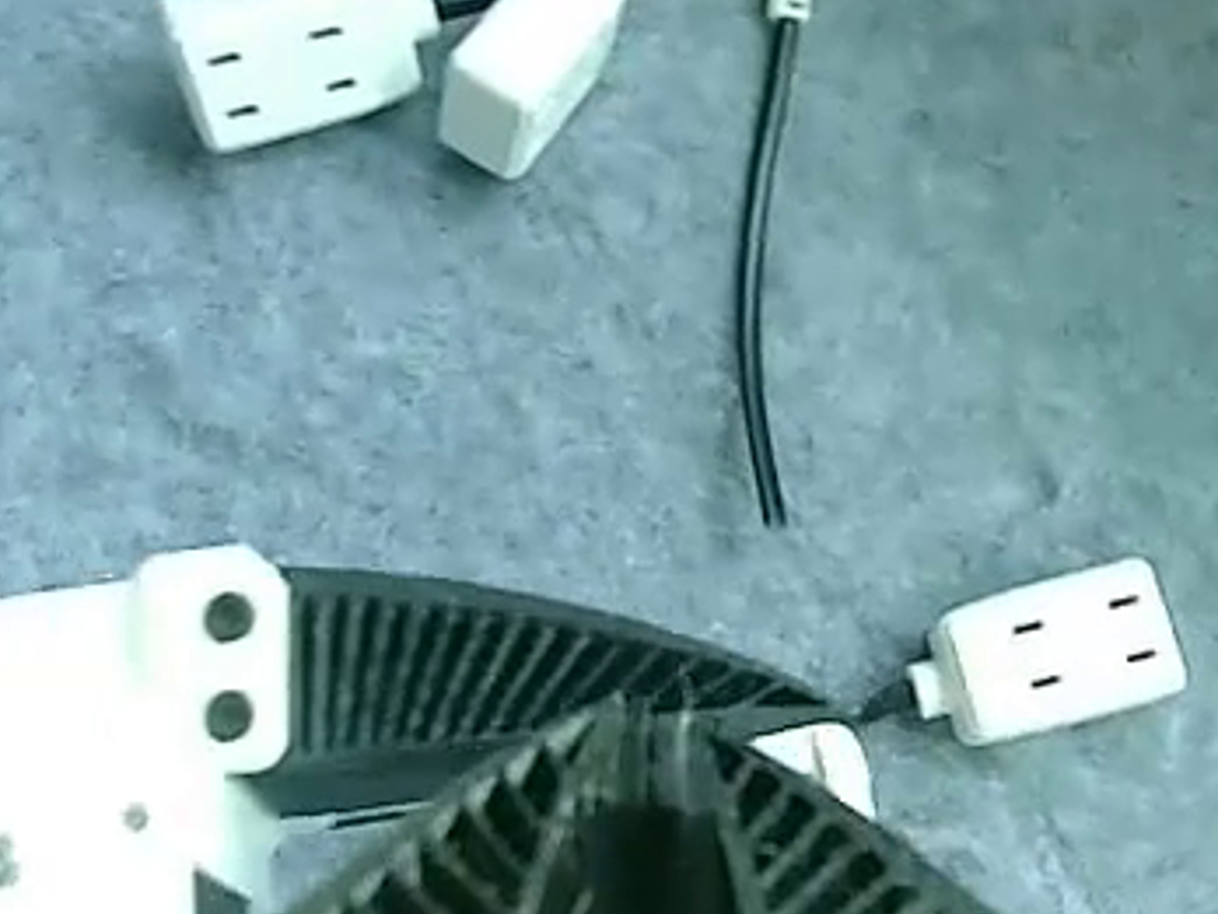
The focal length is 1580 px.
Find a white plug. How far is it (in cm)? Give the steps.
Pixel: (1072, 649)
Edges: (915, 692), (1169, 623)
Span in the image = √((1169 − 915)² + (692 − 623)²) = 263 px
Real span ≈ 5.6 cm
Distance from the camera = focal length × real span ÷ span in the image = 1580 × 5.6 ÷ 263 = 33.6 cm
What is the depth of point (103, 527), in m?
0.324
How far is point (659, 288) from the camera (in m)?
0.357
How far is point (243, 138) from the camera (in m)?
0.335
